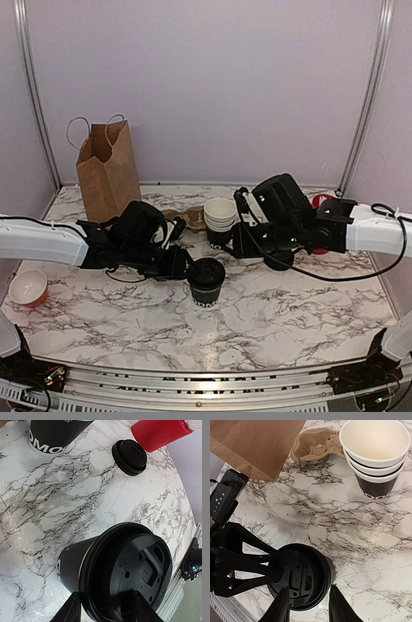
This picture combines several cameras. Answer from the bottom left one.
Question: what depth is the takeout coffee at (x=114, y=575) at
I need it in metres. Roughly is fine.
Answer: 0.08 m

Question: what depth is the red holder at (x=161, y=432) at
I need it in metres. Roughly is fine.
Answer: 0.30 m

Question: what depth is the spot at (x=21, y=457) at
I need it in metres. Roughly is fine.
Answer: 0.17 m

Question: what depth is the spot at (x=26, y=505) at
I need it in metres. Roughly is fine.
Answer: 0.17 m

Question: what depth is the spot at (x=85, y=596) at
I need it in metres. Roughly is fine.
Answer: 0.08 m

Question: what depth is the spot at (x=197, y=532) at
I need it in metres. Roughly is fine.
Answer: 0.52 m

